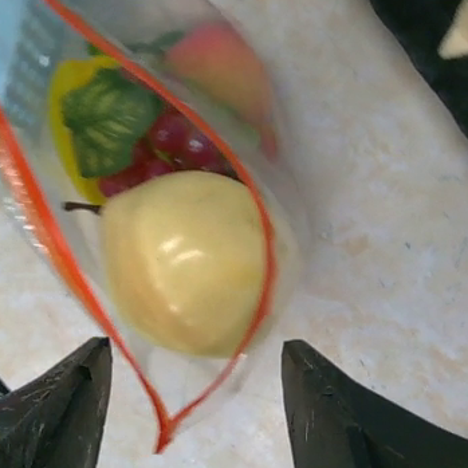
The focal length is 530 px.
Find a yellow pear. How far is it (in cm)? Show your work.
Position in the image: (181, 242)
Endpoints: (178, 171), (190, 353)
Span in the image = √((190 − 178)² + (353 − 171)²) = 182 px
Real span ≈ 7.1 cm
Distance from the camera = focal length × real span ÷ span in the image = 530 × 7.1 ÷ 182 = 20.7 cm
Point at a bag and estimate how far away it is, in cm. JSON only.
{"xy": [128, 130], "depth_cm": 24.0}
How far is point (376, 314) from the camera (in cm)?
39.3
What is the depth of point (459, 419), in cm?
39.0
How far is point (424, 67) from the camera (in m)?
0.334
